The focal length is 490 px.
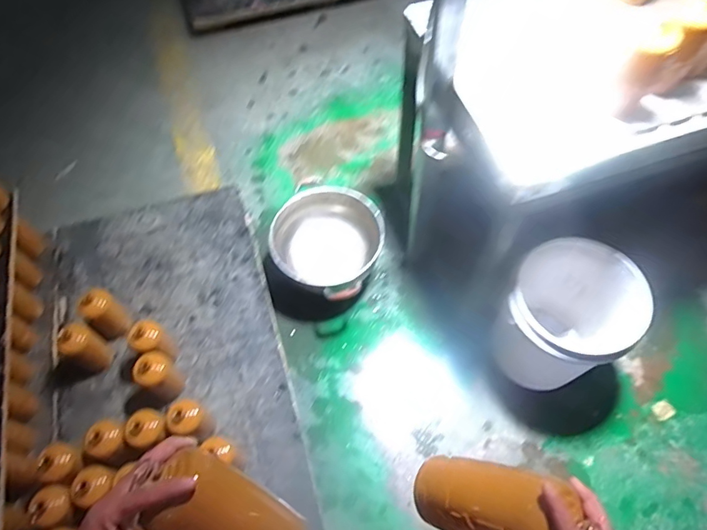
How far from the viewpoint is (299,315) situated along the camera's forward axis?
58.50 inches

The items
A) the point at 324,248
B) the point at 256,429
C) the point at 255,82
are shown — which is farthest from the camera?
the point at 255,82

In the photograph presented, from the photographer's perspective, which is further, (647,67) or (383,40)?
(383,40)

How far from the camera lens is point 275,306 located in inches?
57.90

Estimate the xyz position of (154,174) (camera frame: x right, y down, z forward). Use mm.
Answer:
(-729, -333, 1784)

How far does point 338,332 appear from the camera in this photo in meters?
1.487

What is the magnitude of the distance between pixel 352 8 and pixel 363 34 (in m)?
0.138

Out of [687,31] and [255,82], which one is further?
[255,82]

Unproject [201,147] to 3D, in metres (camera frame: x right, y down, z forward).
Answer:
(-0.569, -0.441, 1.821)

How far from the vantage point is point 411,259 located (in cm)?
153.7

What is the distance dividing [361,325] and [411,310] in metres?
0.163

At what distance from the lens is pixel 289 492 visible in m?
1.165

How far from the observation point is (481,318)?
53.00 inches

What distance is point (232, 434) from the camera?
1.230 meters

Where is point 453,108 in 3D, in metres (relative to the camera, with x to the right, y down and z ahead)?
(0.217, -0.339, 1.054)

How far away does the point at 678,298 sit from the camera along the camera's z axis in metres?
1.488

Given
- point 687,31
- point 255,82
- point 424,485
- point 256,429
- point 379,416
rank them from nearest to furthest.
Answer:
point 424,485, point 687,31, point 256,429, point 379,416, point 255,82

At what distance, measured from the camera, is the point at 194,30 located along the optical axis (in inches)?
78.86

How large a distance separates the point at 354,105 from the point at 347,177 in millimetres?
349

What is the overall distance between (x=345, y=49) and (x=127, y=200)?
1.092 m

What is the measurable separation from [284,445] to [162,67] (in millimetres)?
1589

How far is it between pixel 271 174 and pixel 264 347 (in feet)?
2.332

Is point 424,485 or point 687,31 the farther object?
point 687,31
